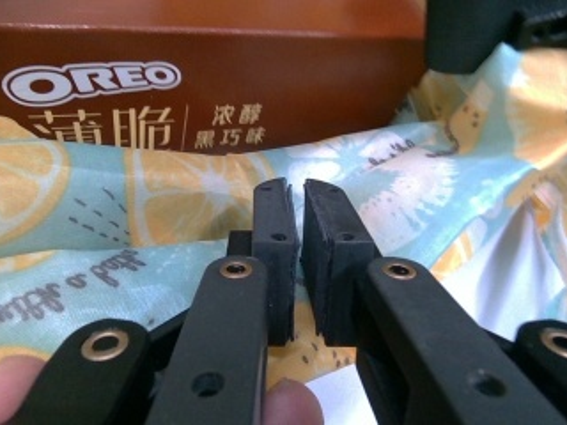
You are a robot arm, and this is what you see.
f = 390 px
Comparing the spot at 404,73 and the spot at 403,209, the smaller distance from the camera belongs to the spot at 403,209.
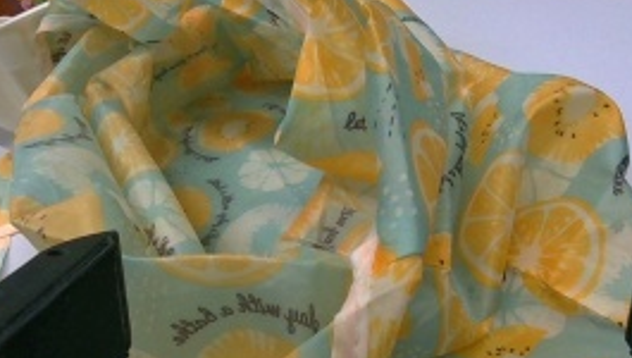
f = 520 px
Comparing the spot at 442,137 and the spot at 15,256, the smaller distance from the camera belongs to the spot at 442,137.
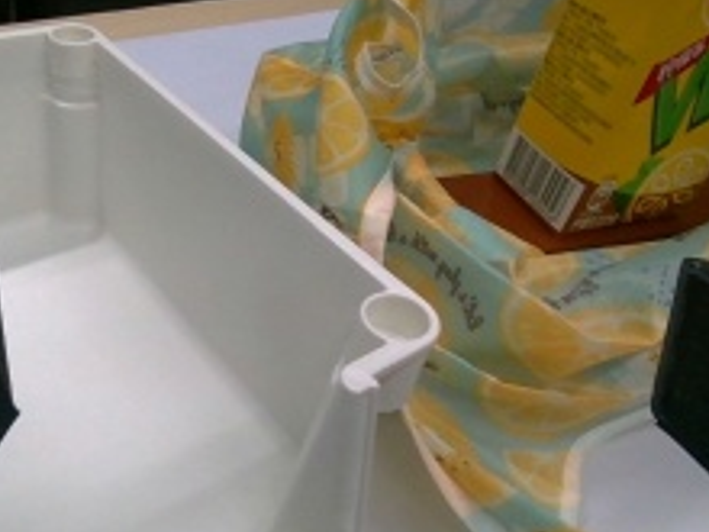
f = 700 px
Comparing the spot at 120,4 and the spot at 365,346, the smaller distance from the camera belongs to the spot at 365,346.
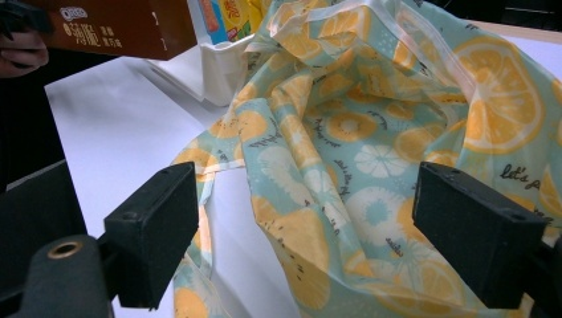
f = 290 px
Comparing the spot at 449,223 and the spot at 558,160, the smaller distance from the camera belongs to the spot at 449,223.
